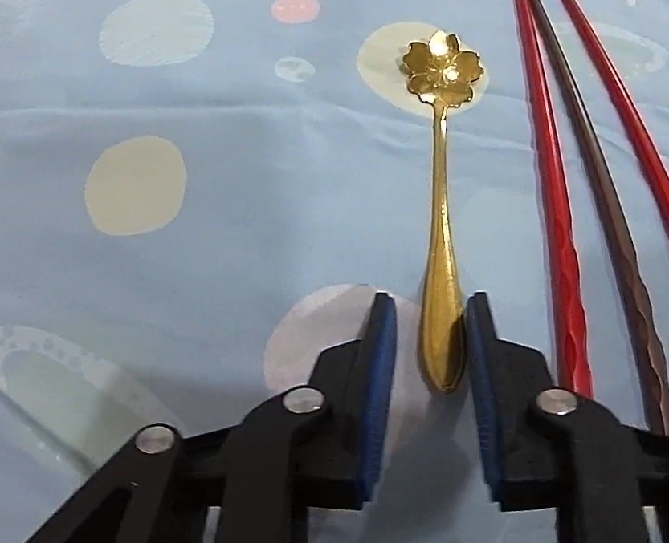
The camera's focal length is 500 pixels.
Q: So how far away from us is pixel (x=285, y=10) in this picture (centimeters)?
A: 17.2 cm.
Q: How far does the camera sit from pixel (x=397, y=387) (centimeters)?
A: 12.5 cm.
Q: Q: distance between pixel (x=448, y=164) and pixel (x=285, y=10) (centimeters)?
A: 9.1 cm.
